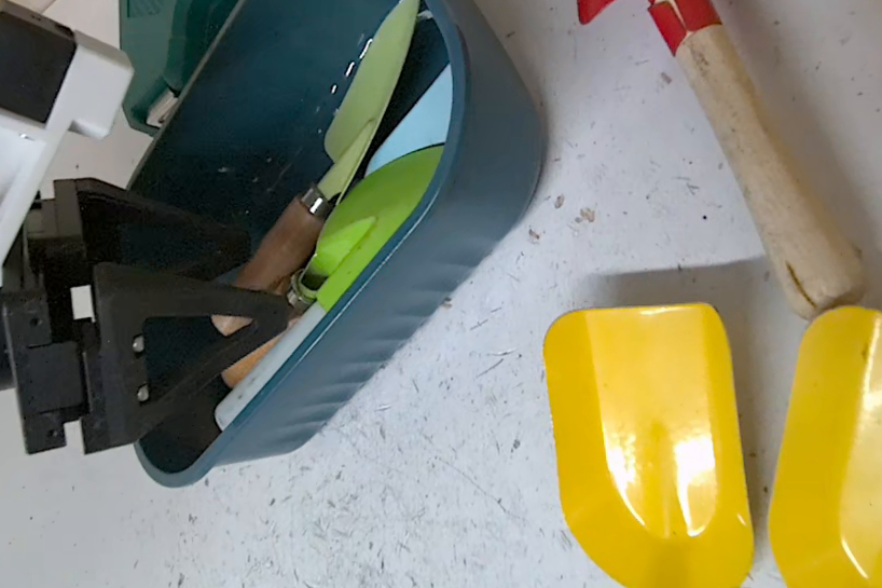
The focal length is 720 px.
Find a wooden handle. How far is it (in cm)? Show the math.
Location: (817, 269)
Edge pixels: (691, 32), (837, 304)
Size in pixels = sqrt((837 - 691)^2 + (304 - 32)^2) = 309 px
Actual size ≈ 8.7 cm
Distance = focal length * actual size / size in pixels = 720 * 8.7 / 309 = 20.3 cm
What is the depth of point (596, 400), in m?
0.239
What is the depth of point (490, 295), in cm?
30.1
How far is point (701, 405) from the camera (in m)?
0.218
